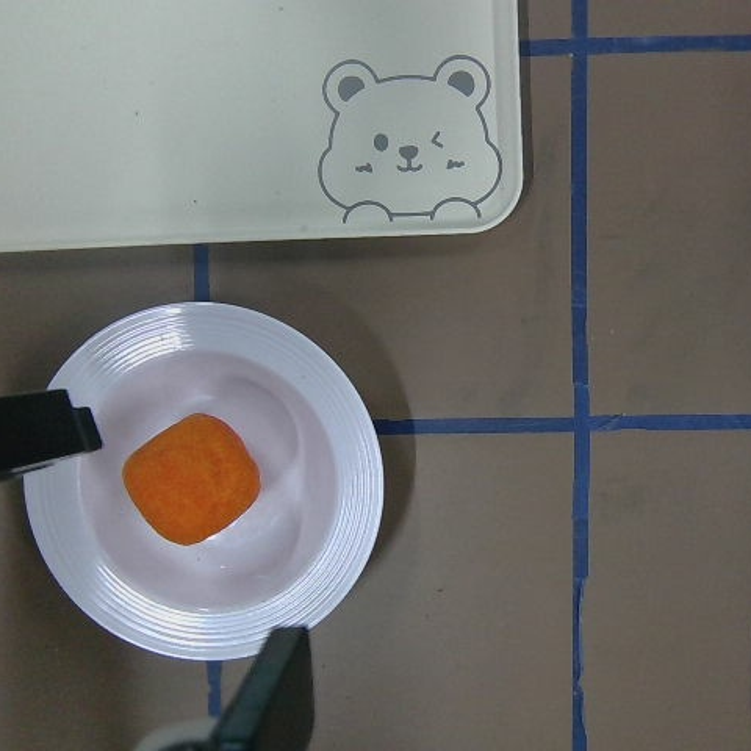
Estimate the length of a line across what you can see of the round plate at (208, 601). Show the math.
True size ≈ 22.7 cm
Edges: (161, 653), (252, 311)
Apparent size = √((252 - 161)² + (653 - 311)²) = 354 px
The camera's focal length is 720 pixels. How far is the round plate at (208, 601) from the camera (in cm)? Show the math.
Depth = focal length · true size / apparent size = 720 · 22.7 / 354 = 46.2 cm
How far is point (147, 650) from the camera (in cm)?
48.2
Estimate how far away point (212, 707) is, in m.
0.484
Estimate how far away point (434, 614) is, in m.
0.475
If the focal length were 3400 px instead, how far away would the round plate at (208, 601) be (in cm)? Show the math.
Depth = focal length · true size / apparent size = 3400 · 22.7 / 354 = 218.0 cm
